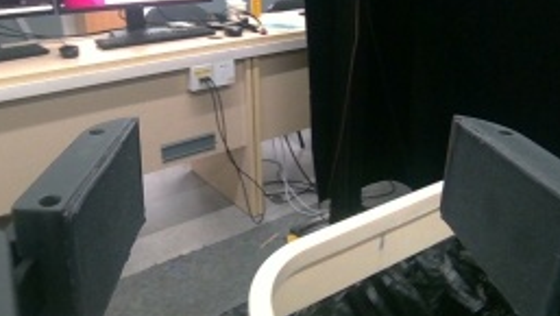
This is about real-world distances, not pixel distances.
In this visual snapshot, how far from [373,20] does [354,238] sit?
1.392 meters

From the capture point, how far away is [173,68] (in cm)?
148.1

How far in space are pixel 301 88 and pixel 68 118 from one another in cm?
85.9

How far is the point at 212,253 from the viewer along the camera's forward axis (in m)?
1.701

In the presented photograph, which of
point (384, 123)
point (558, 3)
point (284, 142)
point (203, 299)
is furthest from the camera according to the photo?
point (284, 142)

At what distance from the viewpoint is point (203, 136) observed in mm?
1655

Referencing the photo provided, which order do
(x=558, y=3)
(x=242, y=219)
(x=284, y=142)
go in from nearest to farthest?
(x=558, y=3), (x=242, y=219), (x=284, y=142)

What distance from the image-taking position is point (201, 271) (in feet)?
5.284

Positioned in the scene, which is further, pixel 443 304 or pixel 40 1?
pixel 40 1

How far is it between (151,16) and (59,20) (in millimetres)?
378

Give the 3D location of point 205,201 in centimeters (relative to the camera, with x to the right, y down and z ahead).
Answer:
(-32.0, 18.5, 202.9)

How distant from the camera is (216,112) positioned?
1.647 meters

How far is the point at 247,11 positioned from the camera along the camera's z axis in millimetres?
1972

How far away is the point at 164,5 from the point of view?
175.6 cm

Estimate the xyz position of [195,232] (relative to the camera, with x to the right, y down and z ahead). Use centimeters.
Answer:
(-32.9, 28.2, 182.2)

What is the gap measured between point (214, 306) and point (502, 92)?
102.2cm

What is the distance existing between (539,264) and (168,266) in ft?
5.419

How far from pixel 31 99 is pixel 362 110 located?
1014 mm

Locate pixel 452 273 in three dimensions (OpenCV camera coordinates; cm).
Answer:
(7.7, 5.2, 22.4)

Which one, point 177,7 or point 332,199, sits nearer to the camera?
point 332,199

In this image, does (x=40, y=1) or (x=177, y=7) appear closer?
(x=40, y=1)

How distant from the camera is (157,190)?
2103 millimetres

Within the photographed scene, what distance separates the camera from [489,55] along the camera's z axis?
1.294 metres
